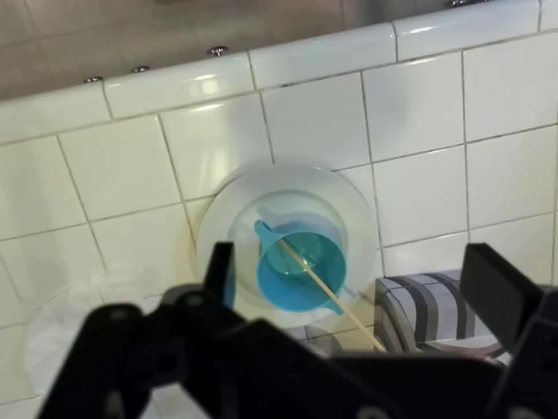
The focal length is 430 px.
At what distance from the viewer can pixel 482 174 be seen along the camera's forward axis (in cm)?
51.2

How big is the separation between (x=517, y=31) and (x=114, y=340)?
51.4cm

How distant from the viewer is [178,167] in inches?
18.68

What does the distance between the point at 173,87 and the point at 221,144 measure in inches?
3.05

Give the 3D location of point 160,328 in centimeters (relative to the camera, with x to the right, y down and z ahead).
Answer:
(-3.1, 3.1, 11.1)

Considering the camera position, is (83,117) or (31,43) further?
(31,43)

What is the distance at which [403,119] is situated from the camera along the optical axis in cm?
48.0

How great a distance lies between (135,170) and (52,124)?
0.313ft

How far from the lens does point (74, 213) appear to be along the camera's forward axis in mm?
480

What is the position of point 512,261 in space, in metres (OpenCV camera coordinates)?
(0.302, 0.067, 0.557)

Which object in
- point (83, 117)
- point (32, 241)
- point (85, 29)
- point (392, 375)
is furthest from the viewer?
point (85, 29)

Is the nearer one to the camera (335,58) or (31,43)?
(335,58)

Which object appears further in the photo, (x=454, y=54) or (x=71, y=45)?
(x=71, y=45)

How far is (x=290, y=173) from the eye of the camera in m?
0.476

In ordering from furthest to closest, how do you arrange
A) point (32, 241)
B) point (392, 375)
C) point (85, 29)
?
point (85, 29)
point (32, 241)
point (392, 375)

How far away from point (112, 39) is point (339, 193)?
0.909 meters

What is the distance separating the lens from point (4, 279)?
499 millimetres

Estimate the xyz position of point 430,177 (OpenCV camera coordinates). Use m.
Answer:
(0.179, -0.038, 0.507)

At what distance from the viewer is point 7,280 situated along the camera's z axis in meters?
0.500

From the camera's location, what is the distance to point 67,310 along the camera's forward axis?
0.518m

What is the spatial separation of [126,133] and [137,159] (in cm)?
3.0

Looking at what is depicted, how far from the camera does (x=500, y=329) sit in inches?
5.38

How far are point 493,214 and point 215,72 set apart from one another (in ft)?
1.223
